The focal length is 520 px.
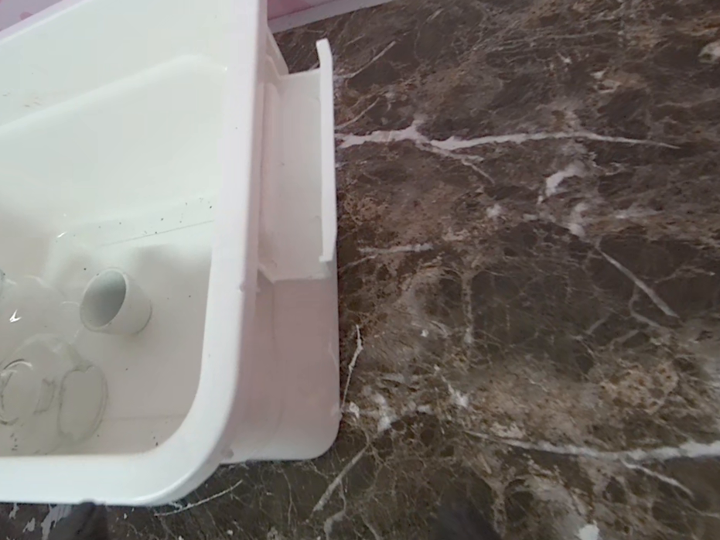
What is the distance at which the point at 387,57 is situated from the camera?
39.6cm

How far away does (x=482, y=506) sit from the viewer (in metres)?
0.281

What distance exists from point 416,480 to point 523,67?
0.250 meters

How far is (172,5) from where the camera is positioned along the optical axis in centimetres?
25.4

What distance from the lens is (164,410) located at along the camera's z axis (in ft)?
1.126

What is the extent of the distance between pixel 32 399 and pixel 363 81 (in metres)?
0.314

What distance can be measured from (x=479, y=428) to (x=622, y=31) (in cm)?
24.3

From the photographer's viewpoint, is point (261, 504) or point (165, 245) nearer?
point (261, 504)

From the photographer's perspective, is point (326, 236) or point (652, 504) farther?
point (652, 504)

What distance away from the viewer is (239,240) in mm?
164

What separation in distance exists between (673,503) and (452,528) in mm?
214

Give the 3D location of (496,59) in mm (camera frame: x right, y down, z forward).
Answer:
(88, -134, 367)

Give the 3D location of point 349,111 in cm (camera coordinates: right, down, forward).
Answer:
(-1.1, -11.1, 38.9)

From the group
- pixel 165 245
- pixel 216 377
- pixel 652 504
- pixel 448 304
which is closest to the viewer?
pixel 216 377

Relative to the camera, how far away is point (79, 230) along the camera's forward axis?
42.2cm

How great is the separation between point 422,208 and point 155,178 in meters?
0.198

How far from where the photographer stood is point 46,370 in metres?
0.330

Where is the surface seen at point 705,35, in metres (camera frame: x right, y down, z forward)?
(0.193, -0.127, 0.331)

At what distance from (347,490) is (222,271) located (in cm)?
18.1

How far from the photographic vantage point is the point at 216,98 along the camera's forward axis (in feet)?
1.019

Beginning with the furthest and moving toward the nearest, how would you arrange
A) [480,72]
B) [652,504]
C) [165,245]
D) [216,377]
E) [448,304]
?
[165,245], [480,72], [448,304], [652,504], [216,377]

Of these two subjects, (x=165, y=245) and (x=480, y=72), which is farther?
(x=165, y=245)

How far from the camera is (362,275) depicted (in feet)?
1.118
